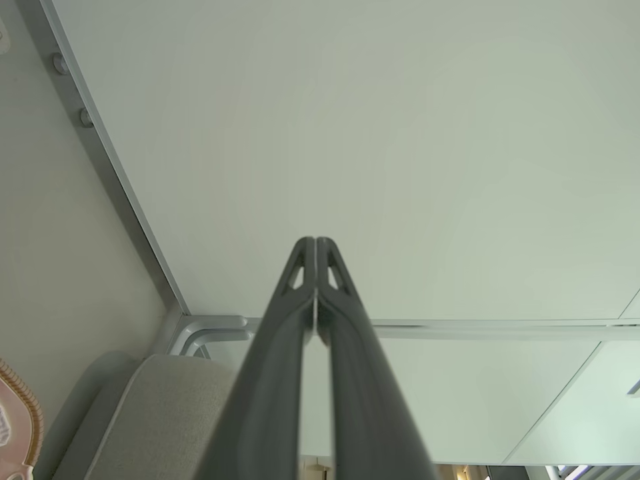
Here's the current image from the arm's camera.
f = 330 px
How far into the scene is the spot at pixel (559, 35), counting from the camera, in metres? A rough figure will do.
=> Looks like 0.43 m.
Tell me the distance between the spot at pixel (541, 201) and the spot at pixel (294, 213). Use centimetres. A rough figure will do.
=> Around 46 cm, point to point.
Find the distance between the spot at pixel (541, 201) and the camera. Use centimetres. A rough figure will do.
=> Depth: 60 cm.
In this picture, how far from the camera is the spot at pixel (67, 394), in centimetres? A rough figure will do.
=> That's 57 cm.
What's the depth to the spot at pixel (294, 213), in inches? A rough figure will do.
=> The camera is 26 in from the spot at pixel (294, 213).
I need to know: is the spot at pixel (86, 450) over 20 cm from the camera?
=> yes
